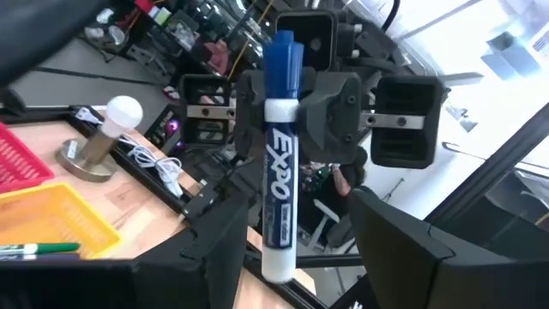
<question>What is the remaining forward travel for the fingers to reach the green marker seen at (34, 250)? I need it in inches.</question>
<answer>6.2 inches</answer>
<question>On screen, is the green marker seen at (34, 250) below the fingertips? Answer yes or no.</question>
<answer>yes</answer>
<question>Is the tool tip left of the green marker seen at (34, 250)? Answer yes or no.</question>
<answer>no</answer>
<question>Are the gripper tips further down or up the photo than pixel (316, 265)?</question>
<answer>up</answer>
